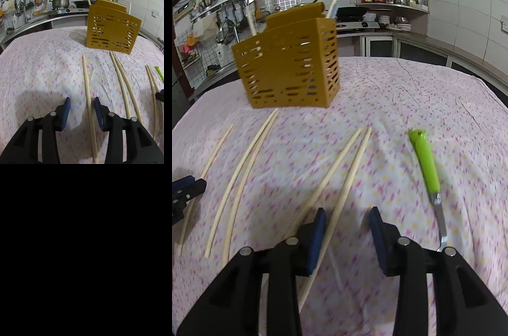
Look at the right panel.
Q: Need the closer of the green handle @ 425,163 and the spot at 347,125 to the camera.
A: green handle @ 425,163
Q: Need the closer of the spot at 465,177 and the spot at 312,99 to the camera.
A: spot at 465,177
Q: Need the closer of the spot at 350,215 and the spot at 325,113 to the camera.
A: spot at 350,215
Q: Need the closer of the spot at 389,217 and the spot at 423,92 to the camera.
A: spot at 389,217
Q: How far is the green handle @ 425,163 away from the spot at 423,92, in cm?
A: 17.2
Q: What distance separates the spot at 465,177 from the spot at 347,125, in cm?
A: 15.3
Q: Could you work out the distance between the spot at 312,99 and the spot at 350,215, in cm?
A: 17.2
